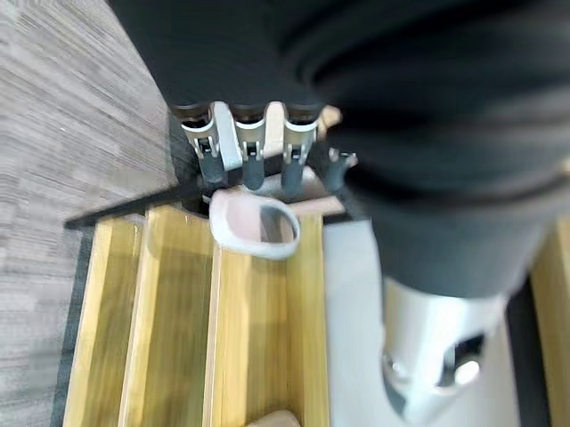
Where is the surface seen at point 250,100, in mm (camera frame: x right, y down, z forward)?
(-13, -41, 87)

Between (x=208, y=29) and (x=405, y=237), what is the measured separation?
64mm

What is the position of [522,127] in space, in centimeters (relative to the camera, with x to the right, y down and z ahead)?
(3.7, -1.6, 4.4)

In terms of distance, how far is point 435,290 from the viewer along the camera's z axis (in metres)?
0.06

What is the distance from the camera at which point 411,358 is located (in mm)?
74

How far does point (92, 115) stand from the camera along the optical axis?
715mm

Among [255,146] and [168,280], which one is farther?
[168,280]

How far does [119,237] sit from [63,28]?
54.9 cm

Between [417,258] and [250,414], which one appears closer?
[417,258]

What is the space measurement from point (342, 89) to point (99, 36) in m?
1.00

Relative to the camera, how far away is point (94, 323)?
0.58 meters

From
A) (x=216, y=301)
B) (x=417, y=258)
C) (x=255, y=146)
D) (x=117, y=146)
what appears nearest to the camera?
(x=417, y=258)

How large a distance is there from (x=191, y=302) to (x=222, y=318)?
0.642 ft

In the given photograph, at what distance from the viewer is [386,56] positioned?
4.8cm

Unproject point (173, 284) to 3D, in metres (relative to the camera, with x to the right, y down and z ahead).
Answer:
(-0.226, 0.104, 0.532)

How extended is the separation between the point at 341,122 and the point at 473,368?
0.237 ft

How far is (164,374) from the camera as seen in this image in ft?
1.63

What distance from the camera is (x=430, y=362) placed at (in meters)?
0.07

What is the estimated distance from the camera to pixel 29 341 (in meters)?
0.56

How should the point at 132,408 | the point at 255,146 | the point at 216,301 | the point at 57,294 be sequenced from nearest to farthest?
the point at 255,146 → the point at 216,301 → the point at 132,408 → the point at 57,294

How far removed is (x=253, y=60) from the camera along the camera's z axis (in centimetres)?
7.0

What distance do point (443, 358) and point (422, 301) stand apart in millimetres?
19

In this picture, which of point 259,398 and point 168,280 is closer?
point 259,398
